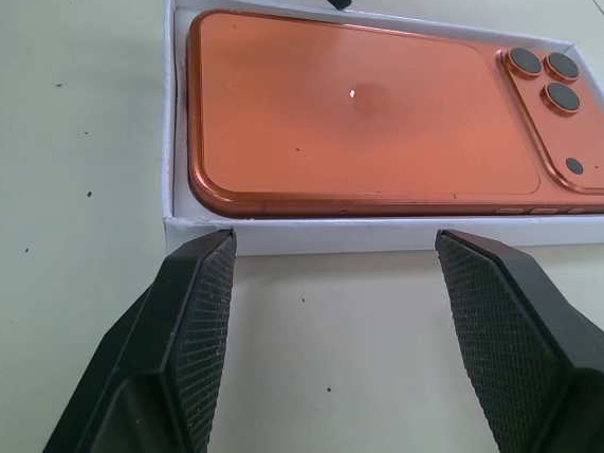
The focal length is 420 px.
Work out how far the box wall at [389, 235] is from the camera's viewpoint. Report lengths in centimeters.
12.5 centimeters
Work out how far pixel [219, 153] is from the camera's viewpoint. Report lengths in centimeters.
11.1 centimeters
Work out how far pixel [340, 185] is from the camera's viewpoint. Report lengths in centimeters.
11.5 centimeters
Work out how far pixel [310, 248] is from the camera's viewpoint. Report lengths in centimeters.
12.2 centimeters
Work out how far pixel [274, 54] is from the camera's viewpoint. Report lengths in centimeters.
13.5 centimeters
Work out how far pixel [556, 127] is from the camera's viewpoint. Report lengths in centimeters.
15.9 centimeters
